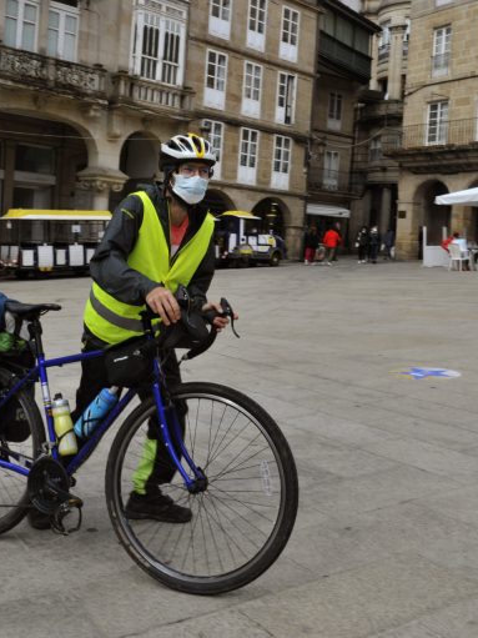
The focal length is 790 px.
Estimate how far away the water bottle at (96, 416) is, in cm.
321.9
